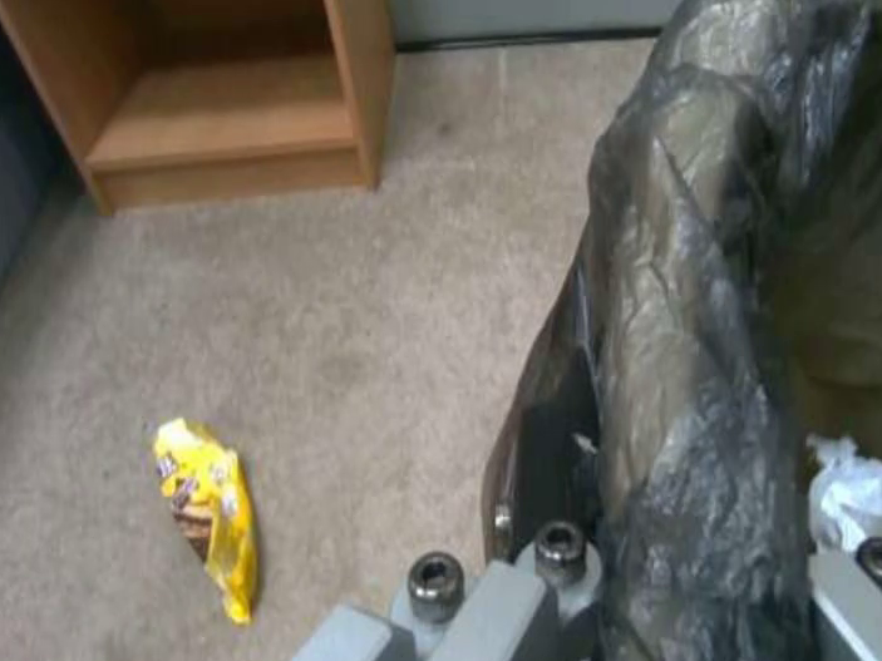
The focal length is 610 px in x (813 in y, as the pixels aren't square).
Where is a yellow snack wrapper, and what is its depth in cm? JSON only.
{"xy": [201, 472], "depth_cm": 61.0}
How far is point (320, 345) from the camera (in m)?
0.733
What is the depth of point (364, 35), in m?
0.865
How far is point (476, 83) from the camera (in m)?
1.020
